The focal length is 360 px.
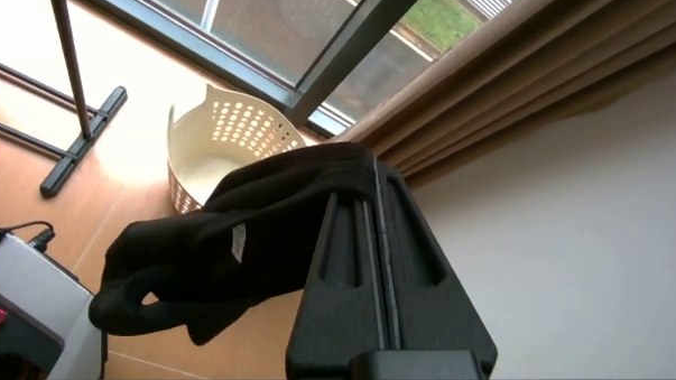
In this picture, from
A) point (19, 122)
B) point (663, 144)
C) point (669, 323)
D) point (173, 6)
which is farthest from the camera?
point (173, 6)

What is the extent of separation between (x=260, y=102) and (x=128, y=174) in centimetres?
46.3

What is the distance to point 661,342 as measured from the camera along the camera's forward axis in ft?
1.788

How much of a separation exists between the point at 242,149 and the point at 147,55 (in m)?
0.444

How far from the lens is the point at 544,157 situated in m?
0.875

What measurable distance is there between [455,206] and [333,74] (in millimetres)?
542

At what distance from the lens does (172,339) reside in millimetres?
1050

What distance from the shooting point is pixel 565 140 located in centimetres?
84.6

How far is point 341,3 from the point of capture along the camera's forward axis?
1.092m

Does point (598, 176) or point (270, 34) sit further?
point (270, 34)

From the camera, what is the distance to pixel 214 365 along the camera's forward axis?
108.7 centimetres

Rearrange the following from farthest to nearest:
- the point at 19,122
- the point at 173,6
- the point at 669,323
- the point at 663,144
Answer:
the point at 173,6 → the point at 19,122 → the point at 663,144 → the point at 669,323

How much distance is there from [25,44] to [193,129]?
0.550 metres

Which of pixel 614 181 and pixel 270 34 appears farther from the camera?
pixel 270 34

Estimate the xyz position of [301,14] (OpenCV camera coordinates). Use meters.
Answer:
(-0.117, -0.565, 1.157)

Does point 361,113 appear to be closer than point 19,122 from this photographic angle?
No

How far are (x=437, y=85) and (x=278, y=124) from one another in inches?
19.92

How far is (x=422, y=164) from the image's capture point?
1.158 meters

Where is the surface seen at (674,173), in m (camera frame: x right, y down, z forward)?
(0.591, -0.029, 0.628)

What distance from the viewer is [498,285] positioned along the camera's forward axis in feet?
2.709

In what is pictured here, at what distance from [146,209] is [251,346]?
541 mm

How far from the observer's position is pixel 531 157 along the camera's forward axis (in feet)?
2.982

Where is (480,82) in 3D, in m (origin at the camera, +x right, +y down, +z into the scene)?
(0.318, -0.240, 0.804)
